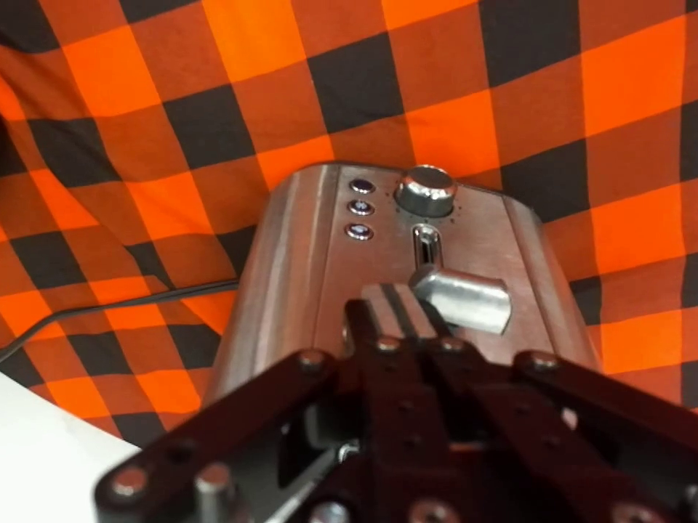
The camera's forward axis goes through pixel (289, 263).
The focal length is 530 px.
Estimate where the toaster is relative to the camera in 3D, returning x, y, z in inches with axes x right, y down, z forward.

(0.1, 0.1, 8.1)

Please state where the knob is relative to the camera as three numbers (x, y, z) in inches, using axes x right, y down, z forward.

(2.4, -1.2, 9.2)

